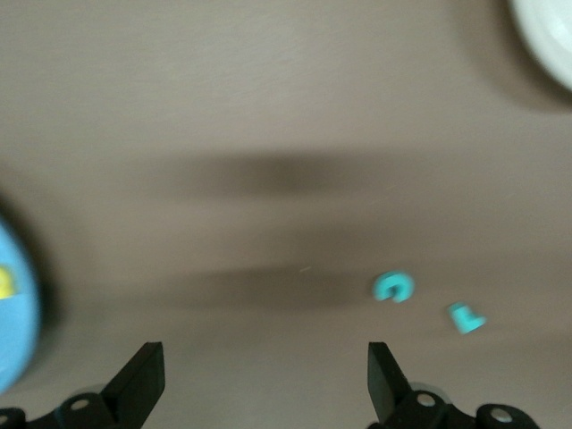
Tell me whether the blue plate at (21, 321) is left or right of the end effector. Easy: left.
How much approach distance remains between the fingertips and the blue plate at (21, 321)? Looks like 71 mm.
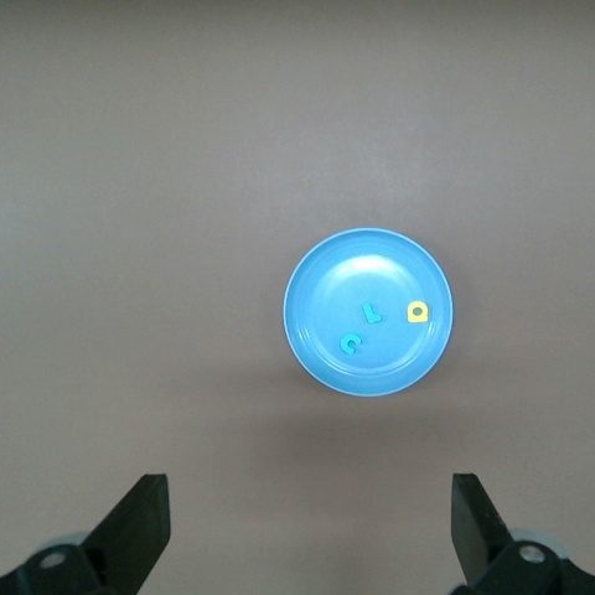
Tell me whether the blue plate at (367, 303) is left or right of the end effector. Easy: right.
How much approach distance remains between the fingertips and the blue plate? Looks like 413 mm.
